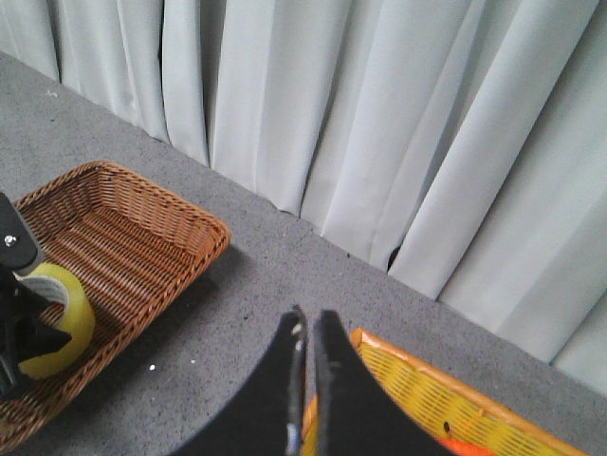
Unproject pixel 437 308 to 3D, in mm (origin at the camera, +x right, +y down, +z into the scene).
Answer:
(180, 124, 644)

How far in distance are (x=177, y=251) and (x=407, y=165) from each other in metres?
0.316

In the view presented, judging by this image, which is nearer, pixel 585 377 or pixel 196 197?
pixel 585 377

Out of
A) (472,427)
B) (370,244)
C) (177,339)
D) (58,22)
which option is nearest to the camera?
(472,427)

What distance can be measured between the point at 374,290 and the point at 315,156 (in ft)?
0.676

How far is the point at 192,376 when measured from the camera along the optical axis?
51.4 cm

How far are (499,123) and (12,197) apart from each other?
0.636 meters

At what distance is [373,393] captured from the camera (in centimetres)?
7.6

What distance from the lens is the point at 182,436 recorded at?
0.468 metres

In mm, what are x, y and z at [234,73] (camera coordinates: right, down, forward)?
(-97, -193, 624)

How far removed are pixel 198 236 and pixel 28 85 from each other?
52.1cm

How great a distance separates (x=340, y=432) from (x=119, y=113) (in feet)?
2.829

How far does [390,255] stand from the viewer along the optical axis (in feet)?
2.115

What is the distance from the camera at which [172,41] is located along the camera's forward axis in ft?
2.127

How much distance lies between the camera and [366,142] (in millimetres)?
545

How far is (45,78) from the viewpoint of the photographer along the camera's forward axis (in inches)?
34.68

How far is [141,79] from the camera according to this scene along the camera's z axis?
71.9 centimetres

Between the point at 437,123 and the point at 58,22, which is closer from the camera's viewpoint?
the point at 437,123

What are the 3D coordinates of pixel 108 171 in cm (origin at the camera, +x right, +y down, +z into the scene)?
(-27.0, -6.3, 63.6)

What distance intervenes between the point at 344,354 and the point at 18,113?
2.896ft

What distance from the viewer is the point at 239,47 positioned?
597 mm

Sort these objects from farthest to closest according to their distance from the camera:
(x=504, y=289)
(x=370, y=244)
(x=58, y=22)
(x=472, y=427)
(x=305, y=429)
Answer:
(x=58, y=22), (x=370, y=244), (x=504, y=289), (x=472, y=427), (x=305, y=429)
